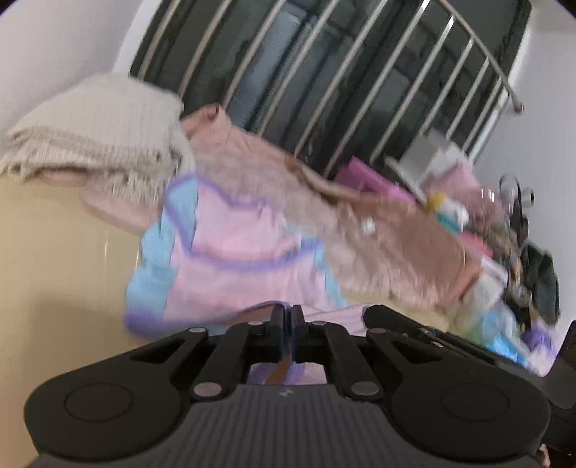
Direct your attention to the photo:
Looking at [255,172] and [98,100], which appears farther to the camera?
[255,172]

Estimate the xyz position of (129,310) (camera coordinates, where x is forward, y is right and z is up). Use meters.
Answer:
(0.201, -0.140, -0.066)

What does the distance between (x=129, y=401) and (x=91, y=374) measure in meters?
0.018

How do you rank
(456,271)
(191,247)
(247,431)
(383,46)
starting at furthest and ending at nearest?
(383,46), (456,271), (191,247), (247,431)

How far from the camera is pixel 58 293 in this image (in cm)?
17.0

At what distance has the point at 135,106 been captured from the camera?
363 millimetres

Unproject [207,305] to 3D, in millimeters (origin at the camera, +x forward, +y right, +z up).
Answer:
(256, -81, -72)

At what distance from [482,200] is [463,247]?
0.226 meters

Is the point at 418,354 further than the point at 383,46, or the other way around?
the point at 383,46

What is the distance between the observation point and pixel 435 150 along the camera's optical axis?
758 mm

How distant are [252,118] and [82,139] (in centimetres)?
59.2

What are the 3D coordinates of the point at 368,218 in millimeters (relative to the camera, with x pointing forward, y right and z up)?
(707, 218, 42)

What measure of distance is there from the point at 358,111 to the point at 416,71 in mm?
326

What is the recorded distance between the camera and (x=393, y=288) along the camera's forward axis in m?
0.467

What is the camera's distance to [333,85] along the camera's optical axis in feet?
2.407

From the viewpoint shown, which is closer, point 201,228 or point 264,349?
point 264,349

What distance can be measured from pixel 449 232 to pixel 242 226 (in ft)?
1.371

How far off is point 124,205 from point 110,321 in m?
0.177

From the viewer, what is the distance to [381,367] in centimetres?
7.3

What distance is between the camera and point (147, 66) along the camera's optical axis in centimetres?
56.9

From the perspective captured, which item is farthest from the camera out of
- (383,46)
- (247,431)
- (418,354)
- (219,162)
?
(383,46)

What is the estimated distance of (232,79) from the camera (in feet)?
2.179

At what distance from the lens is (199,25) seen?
571mm
